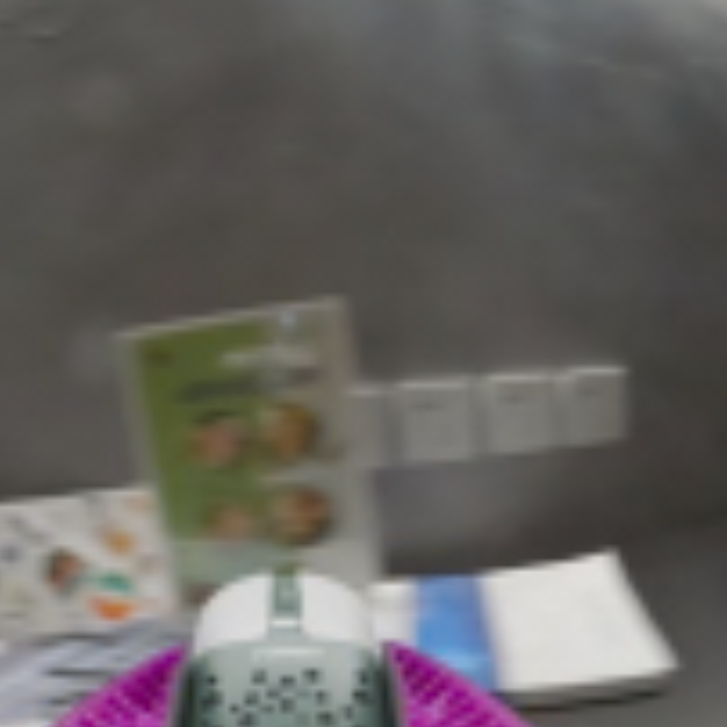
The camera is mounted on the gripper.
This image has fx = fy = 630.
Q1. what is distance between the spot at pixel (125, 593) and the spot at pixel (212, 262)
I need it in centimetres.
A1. It comes to 36.8 cm.

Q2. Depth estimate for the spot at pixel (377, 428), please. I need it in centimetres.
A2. Close to 68.3 cm.

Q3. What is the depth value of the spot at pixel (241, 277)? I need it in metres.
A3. It's roughly 0.656 m from the lens.

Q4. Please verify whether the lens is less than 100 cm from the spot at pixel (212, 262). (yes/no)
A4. Yes

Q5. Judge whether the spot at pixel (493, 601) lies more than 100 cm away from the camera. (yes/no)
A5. No

